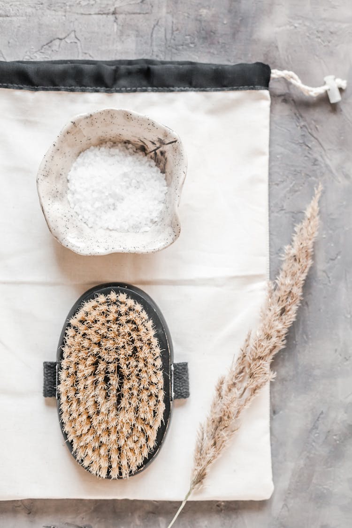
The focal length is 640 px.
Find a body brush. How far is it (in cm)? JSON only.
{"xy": [115, 380], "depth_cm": 40.8}
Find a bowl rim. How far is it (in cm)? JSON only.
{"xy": [177, 188], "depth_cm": 41.1}
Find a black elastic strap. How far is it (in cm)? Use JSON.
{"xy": [177, 386], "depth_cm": 43.3}
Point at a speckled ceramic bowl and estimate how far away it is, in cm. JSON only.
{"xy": [95, 136], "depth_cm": 42.5}
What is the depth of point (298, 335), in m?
0.46
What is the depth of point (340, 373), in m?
0.46
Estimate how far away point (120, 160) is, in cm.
42.8
